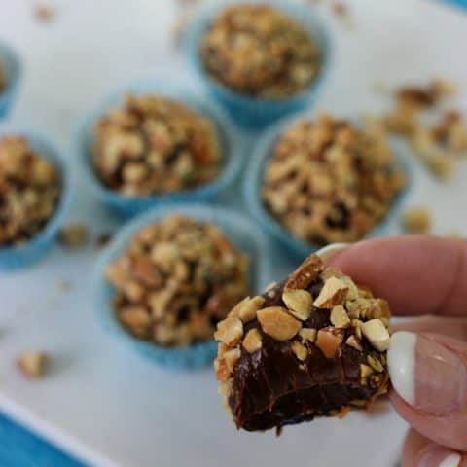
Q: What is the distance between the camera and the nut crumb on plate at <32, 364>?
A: It's about 0.294 m away.
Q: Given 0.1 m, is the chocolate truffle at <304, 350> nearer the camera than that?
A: no
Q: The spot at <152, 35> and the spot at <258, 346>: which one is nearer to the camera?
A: Going with the spot at <258, 346>.
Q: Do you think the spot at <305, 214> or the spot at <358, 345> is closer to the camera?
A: The spot at <358, 345> is the nearer one.
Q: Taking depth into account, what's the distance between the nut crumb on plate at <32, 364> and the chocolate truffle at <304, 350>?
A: About 0.102 m apart.
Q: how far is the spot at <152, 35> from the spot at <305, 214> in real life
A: Around 0.094 m, point to point.
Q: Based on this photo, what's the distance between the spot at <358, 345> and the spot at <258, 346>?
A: My estimate is 0.017 m.
